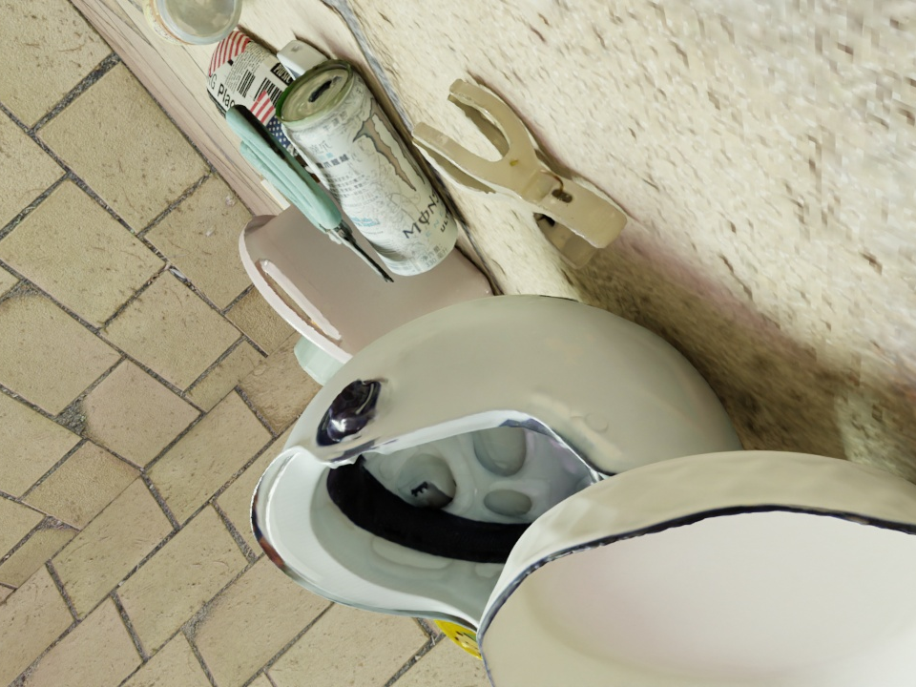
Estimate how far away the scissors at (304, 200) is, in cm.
61.3
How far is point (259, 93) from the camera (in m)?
0.657
